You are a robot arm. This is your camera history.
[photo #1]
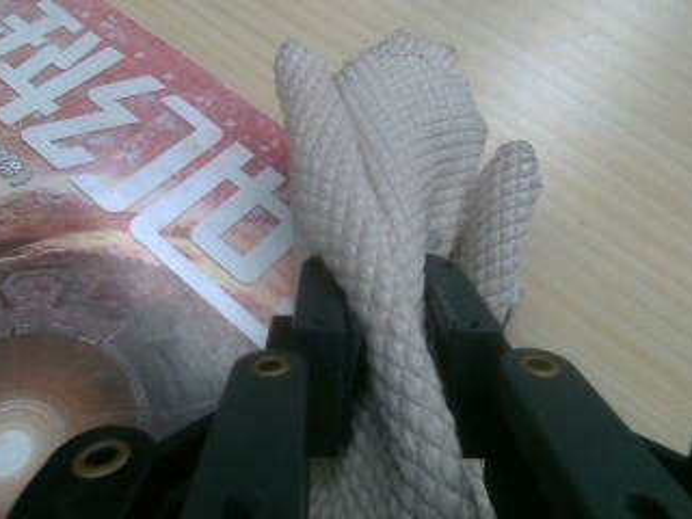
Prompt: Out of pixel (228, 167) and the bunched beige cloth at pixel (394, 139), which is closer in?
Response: bunched beige cloth at pixel (394, 139)

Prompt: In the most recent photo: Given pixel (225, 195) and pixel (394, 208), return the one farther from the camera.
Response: pixel (225, 195)

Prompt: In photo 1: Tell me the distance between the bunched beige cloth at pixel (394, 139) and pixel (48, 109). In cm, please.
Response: 10.3

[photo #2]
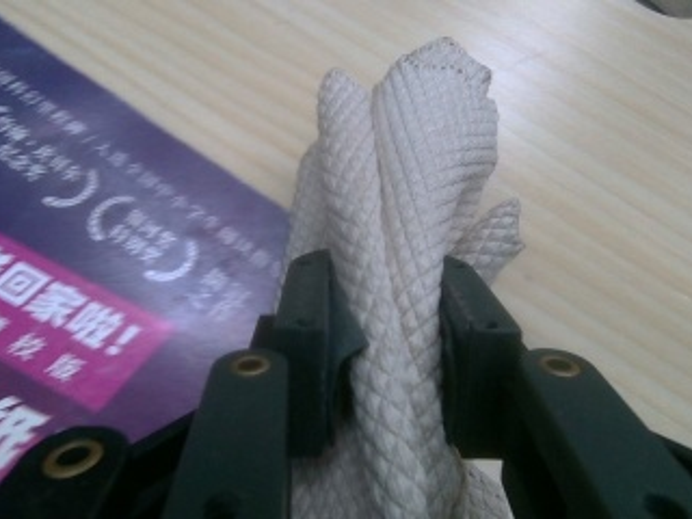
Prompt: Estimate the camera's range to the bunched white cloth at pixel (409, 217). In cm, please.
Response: 8.7

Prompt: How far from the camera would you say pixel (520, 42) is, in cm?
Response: 19.3

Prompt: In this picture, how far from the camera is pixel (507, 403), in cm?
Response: 7.2

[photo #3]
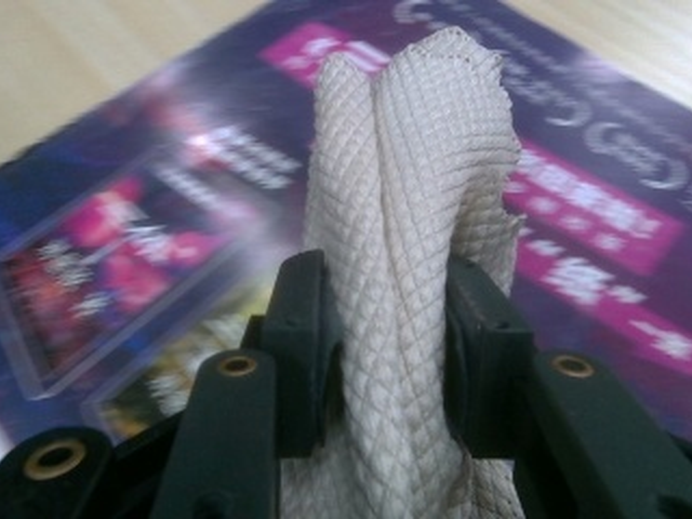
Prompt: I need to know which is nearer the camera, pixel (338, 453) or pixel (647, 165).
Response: pixel (338, 453)

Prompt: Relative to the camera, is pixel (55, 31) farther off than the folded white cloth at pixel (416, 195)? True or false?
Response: true

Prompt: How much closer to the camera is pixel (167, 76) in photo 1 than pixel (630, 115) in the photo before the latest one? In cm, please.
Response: 4.1

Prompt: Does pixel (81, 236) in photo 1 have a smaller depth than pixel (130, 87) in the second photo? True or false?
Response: true

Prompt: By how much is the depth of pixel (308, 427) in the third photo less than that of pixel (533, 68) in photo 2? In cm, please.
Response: 12.0

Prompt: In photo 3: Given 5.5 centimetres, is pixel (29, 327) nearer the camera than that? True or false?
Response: false

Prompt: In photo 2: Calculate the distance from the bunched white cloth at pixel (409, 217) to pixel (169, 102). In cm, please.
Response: 10.0

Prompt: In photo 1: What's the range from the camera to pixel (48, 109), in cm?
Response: 13.1

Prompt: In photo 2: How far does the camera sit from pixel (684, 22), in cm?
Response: 22.0

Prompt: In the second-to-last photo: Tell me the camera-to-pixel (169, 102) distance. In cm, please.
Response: 14.7

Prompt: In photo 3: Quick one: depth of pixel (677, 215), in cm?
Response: 13.5

